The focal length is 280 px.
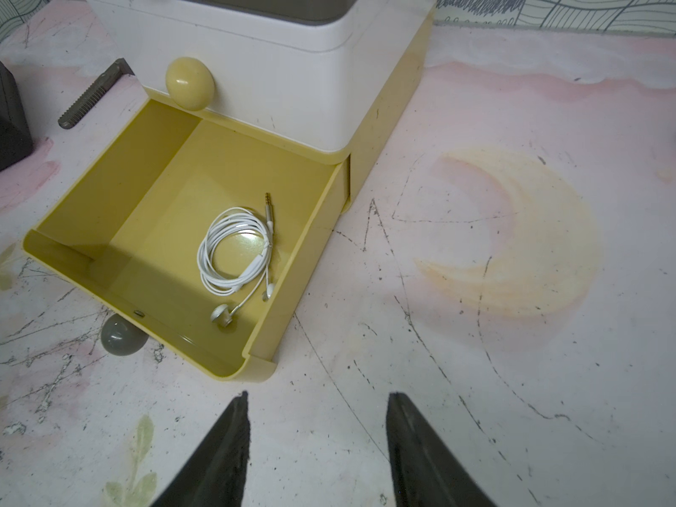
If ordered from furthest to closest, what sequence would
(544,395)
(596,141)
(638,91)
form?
(638,91)
(596,141)
(544,395)

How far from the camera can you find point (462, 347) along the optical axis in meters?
0.21

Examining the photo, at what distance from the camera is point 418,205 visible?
256 millimetres

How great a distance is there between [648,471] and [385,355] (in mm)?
151

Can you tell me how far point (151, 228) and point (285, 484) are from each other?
226 mm

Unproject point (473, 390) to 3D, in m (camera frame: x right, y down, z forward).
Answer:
(0.088, 0.083, 0.195)

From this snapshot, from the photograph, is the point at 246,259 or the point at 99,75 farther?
the point at 99,75

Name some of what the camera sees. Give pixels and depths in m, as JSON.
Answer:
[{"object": "yellowish knob", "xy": [189, 83], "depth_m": 0.164}, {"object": "grey knob", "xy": [121, 338], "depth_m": 0.179}]

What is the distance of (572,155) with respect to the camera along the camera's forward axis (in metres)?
0.27

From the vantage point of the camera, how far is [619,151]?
270 millimetres

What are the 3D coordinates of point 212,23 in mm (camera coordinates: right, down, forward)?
(-66, -113, 142)

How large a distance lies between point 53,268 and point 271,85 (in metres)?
0.19

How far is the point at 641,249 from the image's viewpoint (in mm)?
231

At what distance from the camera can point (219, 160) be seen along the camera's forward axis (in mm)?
280

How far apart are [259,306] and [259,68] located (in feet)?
0.50

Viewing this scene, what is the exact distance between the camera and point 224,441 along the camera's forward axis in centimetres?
7.2

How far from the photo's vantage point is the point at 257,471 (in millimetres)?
179

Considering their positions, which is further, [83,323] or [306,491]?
[83,323]
